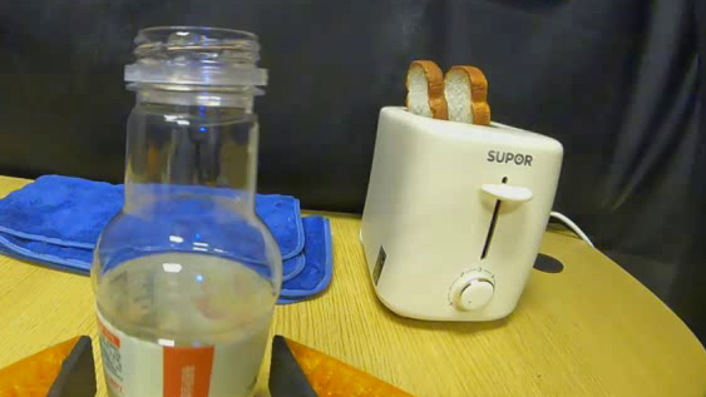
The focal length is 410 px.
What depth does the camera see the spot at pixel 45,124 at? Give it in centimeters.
~39.1 centimeters

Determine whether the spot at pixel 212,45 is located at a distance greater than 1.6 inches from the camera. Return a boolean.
True

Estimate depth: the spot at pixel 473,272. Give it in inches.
~10.6 inches

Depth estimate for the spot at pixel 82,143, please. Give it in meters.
~0.412 meters

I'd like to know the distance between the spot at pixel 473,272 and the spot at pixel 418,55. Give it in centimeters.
~27.7 centimeters

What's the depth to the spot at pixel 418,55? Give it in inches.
~16.7 inches

